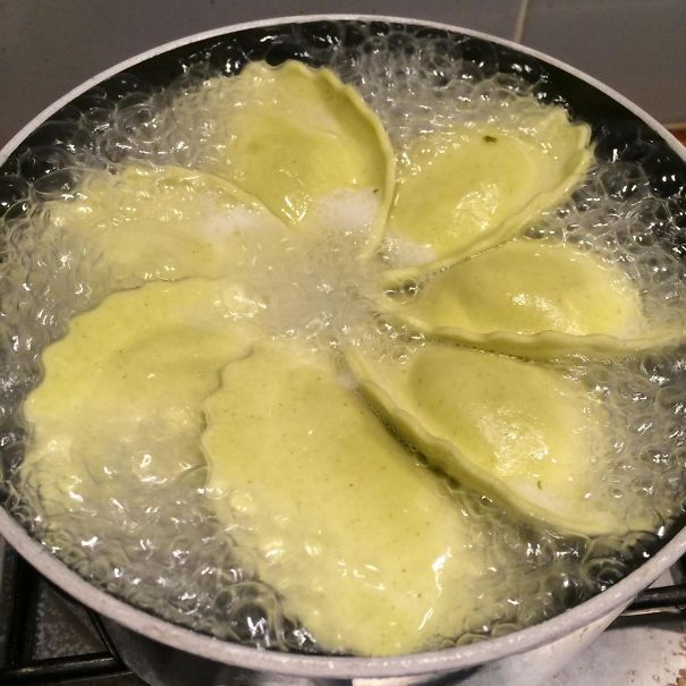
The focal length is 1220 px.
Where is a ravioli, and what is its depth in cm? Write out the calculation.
Location: (337, 507)
Edges: (228, 366), (437, 636)
Size in the image = √((437 - 228)² + (636 - 366)²) = 341 px
True size ≈ 9.3 cm
Distance = focal length · true size / size in the image = 1220 · 9.3 / 341 = 33.3 cm
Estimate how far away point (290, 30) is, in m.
0.438
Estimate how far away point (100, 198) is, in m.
0.399
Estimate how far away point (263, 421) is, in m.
0.348
